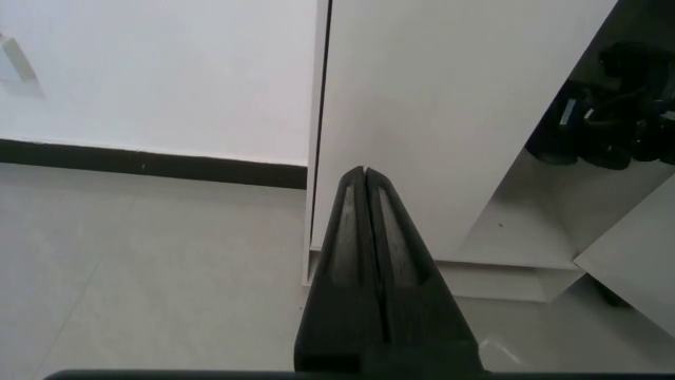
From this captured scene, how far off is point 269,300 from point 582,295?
581 mm

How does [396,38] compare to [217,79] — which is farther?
[217,79]

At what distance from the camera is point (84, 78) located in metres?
0.56

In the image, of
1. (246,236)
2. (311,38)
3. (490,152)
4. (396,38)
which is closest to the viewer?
(396,38)

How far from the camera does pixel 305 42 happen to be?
0.51 metres

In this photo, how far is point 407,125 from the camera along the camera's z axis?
33.4cm

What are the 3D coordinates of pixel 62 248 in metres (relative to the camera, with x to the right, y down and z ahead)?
(-0.468, 0.096, 0.578)

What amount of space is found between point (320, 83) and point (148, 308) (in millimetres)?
456

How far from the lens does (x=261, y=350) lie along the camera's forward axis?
0.51 meters

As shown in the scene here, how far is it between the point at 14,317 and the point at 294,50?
581 millimetres

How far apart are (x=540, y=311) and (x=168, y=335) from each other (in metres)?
0.63

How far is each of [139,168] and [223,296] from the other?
0.31 meters

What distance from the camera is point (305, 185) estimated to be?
689 millimetres

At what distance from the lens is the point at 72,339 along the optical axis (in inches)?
19.39

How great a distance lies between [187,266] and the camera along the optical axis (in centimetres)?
57.8

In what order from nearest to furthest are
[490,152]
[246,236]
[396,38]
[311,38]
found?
[396,38] < [490,152] < [311,38] < [246,236]

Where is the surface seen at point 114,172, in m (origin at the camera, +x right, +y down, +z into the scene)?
(-0.444, -0.040, 0.679)

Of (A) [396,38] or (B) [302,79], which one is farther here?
(B) [302,79]

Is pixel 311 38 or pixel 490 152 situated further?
pixel 311 38

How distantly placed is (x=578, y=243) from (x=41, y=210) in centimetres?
92.5

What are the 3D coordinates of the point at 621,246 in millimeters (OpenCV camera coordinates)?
(392, 74, 464)

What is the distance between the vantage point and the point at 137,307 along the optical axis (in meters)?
0.53

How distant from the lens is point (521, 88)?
302 mm
